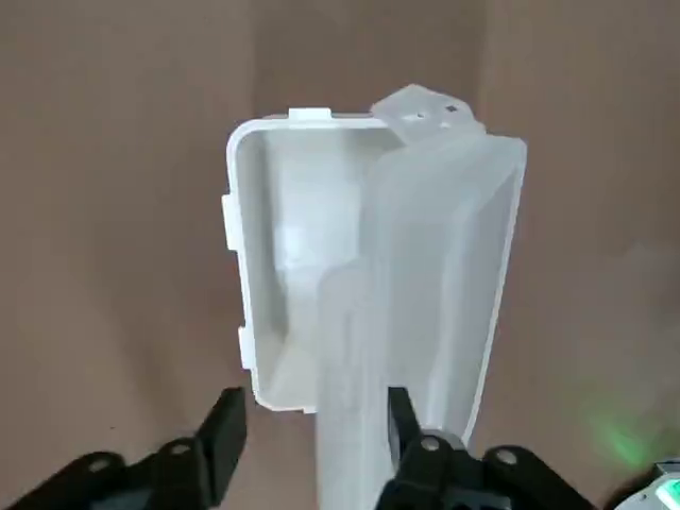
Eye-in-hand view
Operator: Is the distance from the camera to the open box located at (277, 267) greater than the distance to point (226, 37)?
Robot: Yes.
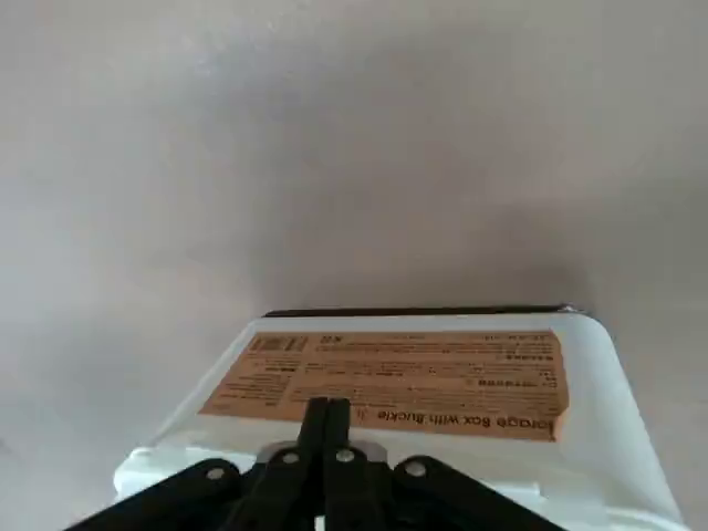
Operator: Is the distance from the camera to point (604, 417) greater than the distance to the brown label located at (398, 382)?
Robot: No.
